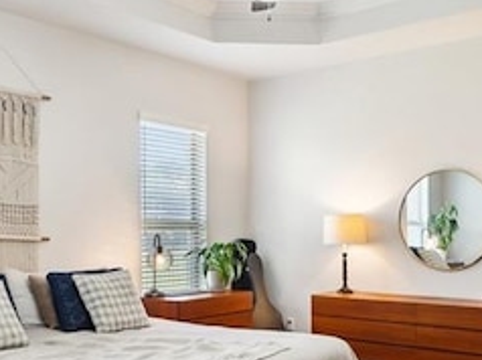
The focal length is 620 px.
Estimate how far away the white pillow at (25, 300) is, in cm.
386.1
